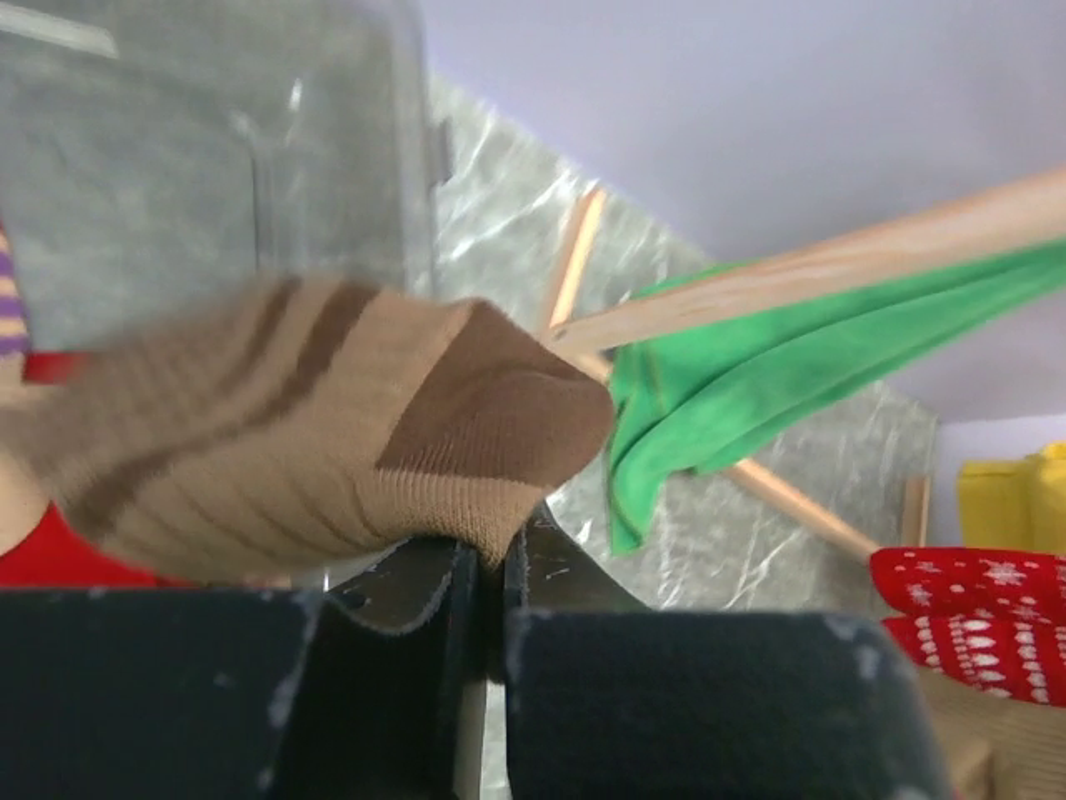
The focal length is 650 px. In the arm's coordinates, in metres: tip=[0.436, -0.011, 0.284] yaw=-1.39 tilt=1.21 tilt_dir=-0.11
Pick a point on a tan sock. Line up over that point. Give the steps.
Tan sock: pixel (405, 399)
Where the gripper would land: (233, 520)
Error right in the picture ≈ -0.023 m, ignoring height (the point only appears right of the landing spot because of the viewpoint)
Error up in the picture ≈ 0.016 m
Picture right, in the arm's axes = (cos(yaw), sin(yaw)) = (cos(-1.39), sin(-1.39)) = (0.180, -0.984)
Picture up, in the arm's axes = (-sin(yaw), cos(yaw)) = (0.984, 0.180)
Move = error right × picture right + error up × picture up = -0.023 × (0.180, -0.984) + 0.016 × (0.984, 0.180) = (0.012, 0.026) m
Goal = tip + move = (0.436, -0.011) + (0.012, 0.026) = (0.448, 0.015) m
Distance to move = √(0.012² + 0.026²) = 0.029 m
Lined up already (within 0.02 m)? 0.029 ≥ 0.02, so no
